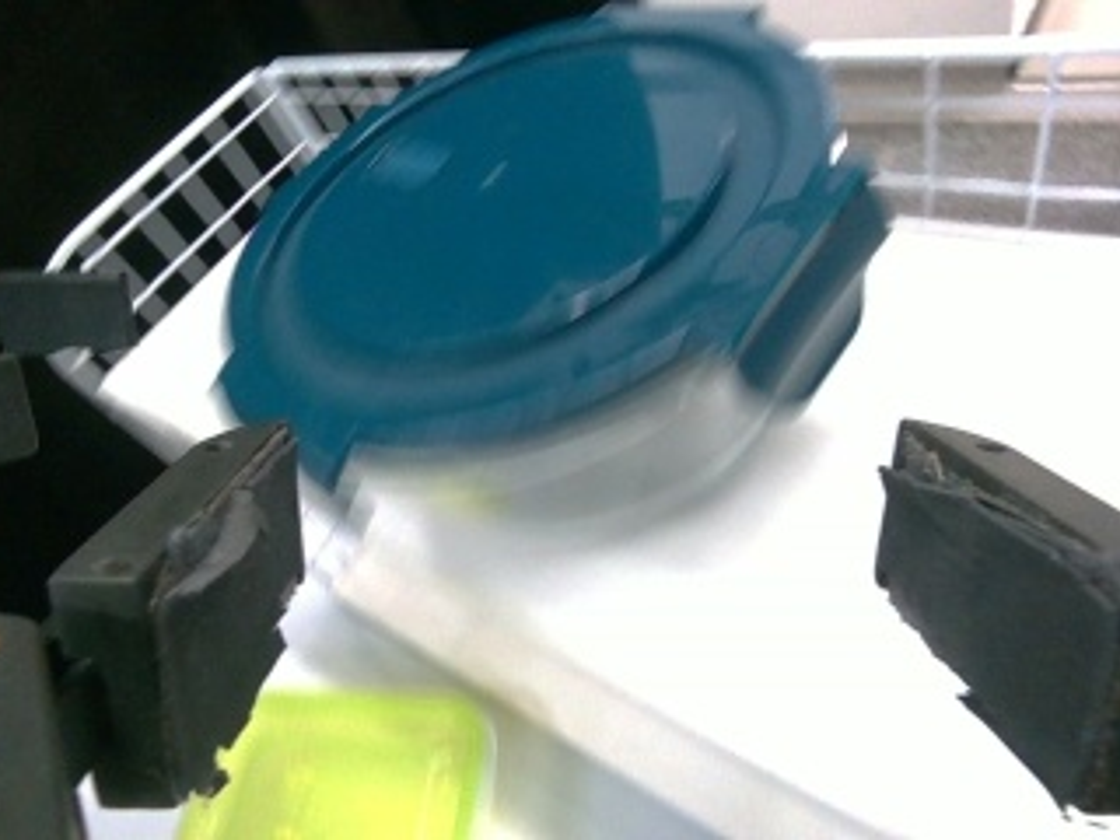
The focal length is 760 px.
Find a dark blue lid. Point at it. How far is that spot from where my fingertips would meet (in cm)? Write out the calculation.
Where the fingertips would meet: at (583, 478), depth ≈ 11.2 cm
Dark blue lid: at (547, 232), depth ≈ 16.2 cm
Ahead = object depth - fingertip depth = 16.2 - 11.2 = 5.0 cm
Right of the fingertips ≈ -0.3 cm
Down from the fingertips ≈ -4.9 cm
Straight-line distance = sqrt(ahead^2 + right^2 + down^2) = sqrt(5.0^2 + (-0.3)^2 + (-4.9)^2) = 7.0 cm
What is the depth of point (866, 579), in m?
0.342
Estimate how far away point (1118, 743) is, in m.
0.067
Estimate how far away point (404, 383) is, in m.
0.150
